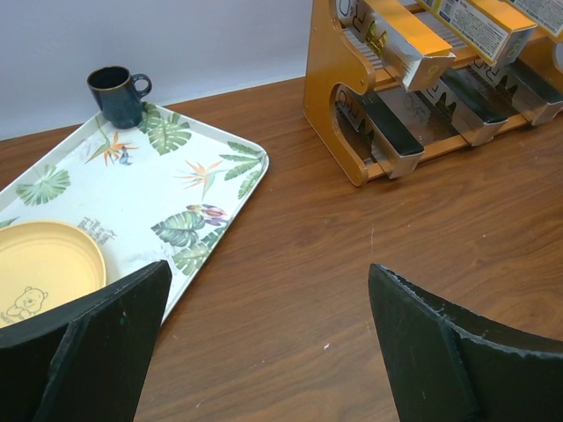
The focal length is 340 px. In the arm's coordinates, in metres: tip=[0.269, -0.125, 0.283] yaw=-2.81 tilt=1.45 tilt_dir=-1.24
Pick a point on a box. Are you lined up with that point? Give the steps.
Box: at (491, 26)
Where the gripper would land if lowered vertically: (273, 379)
Error right in the picture ~ 0.260 m
Error up in the picture ~ 0.360 m
Picture right, in the arm's axes = (cos(yaw), sin(yaw)) = (cos(-2.81), sin(-2.81)) = (-0.946, -0.326)
Picture up, in the arm's axes = (-sin(yaw), cos(yaw)) = (0.326, -0.946)
Move = error right * picture right + error up * picture up = 0.260 * (-0.946, -0.326) + 0.360 * (0.326, -0.946) = (-0.129, -0.425) m
New position = tip + move = (0.269, -0.125) + (-0.129, -0.425) = (0.140, -0.550) m
Length of the move = sqrt((-0.129)**2 + (-0.425)**2) = 0.444 m
Lined up (within 0.02 m)? 0.444 >= 0.02, so no
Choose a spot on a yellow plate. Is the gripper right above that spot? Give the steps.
Yellow plate: at (51, 263)
Where the gripper would land if lowered vertically: (273, 379)
Error right in the picture ~ -0.276 m
Error up in the picture ~ 0.126 m
Picture right, in the arm's axes = (cos(yaw), sin(yaw)) = (cos(-2.81), sin(-2.81)) = (-0.946, -0.326)
Picture up, in the arm's axes = (-sin(yaw), cos(yaw)) = (0.326, -0.946)
Move = error right * picture right + error up * picture up = -0.276 * (-0.946, -0.326) + 0.126 * (0.326, -0.946) = (0.302, -0.029) m
New position = tip + move = (0.269, -0.125) + (0.302, -0.029) = (0.571, -0.154) m
Length of the move = sqrt(0.302**2 + (-0.029)**2) = 0.303 m
Lined up (within 0.02 m)? 0.303 >= 0.02, so no
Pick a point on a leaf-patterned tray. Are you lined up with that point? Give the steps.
Leaf-patterned tray: at (157, 189)
Where the gripper would land if lowered vertically: (273, 379)
Error right in the picture ~ -0.173 m
Error up in the picture ~ 0.249 m
Picture right, in the arm's axes = (cos(yaw), sin(yaw)) = (cos(-2.81), sin(-2.81)) = (-0.946, -0.326)
Picture up, in the arm's axes = (-sin(yaw), cos(yaw)) = (0.326, -0.946)
Move = error right * picture right + error up * picture up = -0.173 * (-0.946, -0.326) + 0.249 * (0.326, -0.946) = (0.245, -0.179) m
New position = tip + move = (0.269, -0.125) + (0.245, -0.179) = (0.514, -0.304) m
Length of the move = sqrt(0.245**2 + (-0.179)**2) = 0.303 m
Lined up (within 0.02 m)? 0.303 >= 0.02, so no
